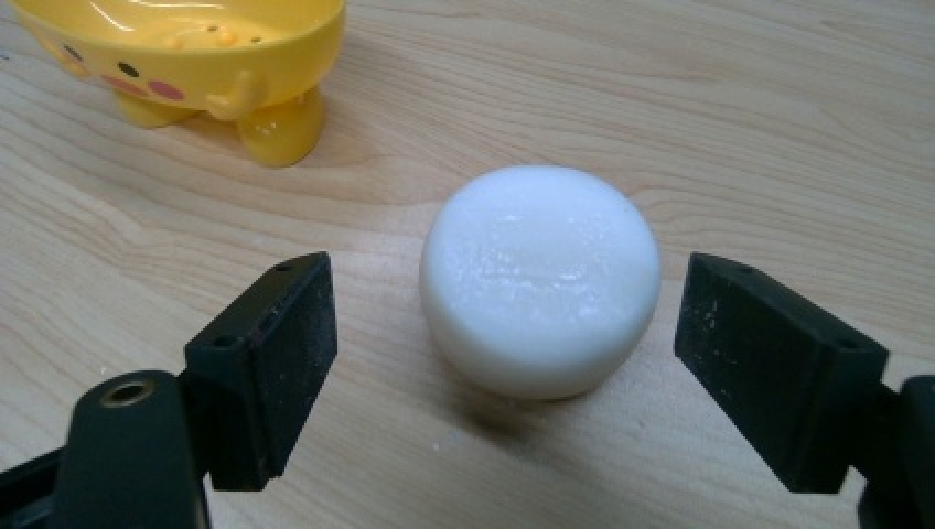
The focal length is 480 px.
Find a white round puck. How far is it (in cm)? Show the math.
Location: (539, 274)
Edge pixels: (422, 282), (658, 282)
Span in the image = 658 - 422 = 236 px
Actual span ≈ 6.0 cm
Depth = focal length * actual span / span in the image = 480 * 6.0 / 236 = 12.2 cm
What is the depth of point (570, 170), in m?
0.142
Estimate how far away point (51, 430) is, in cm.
14.0
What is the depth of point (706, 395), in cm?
14.4
